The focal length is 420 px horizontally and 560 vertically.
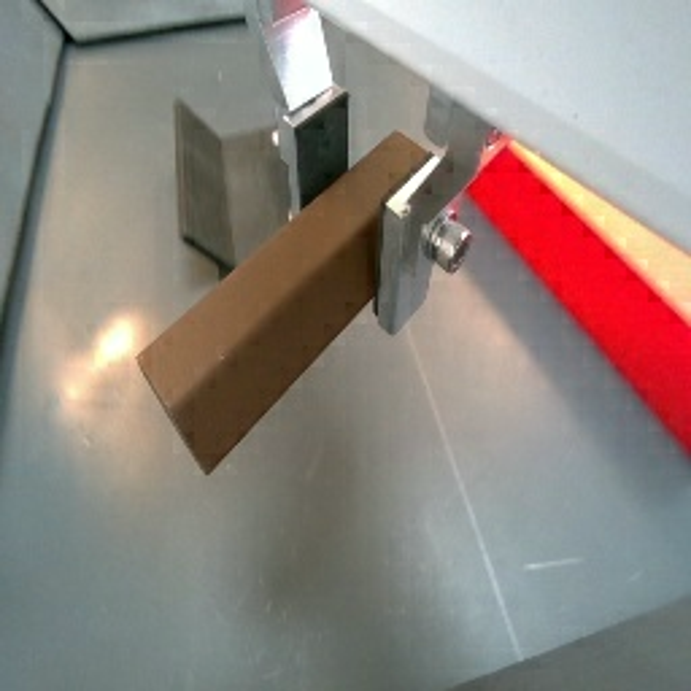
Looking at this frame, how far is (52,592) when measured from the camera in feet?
0.651

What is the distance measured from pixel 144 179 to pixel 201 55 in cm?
15.4

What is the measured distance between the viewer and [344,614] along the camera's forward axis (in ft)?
0.635

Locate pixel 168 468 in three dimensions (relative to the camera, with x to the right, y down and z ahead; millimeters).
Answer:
(-91, 50, 227)

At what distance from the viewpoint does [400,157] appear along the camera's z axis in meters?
0.133

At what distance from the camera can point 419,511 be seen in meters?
0.215

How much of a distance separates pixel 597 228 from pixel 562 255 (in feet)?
0.090

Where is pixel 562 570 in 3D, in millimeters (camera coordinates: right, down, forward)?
(109, 82, 201)

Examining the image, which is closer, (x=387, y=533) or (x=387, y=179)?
(x=387, y=179)

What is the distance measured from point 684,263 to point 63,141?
45.8cm

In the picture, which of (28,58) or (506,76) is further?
(28,58)

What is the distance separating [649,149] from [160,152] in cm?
37.2

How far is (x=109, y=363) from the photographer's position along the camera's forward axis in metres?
0.258

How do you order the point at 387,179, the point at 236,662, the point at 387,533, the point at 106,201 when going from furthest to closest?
the point at 106,201
the point at 387,533
the point at 236,662
the point at 387,179

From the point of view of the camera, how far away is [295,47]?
0.118 metres

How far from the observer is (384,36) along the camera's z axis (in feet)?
0.243

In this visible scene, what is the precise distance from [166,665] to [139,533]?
0.165 ft

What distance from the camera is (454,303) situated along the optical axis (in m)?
0.278

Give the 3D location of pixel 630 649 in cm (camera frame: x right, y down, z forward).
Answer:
(12.2, 9.5, 17.4)

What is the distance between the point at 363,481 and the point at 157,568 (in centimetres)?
10.6

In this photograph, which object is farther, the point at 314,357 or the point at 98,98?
the point at 98,98

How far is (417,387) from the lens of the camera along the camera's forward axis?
24.9cm

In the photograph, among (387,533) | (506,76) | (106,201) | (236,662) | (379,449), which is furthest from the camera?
(106,201)
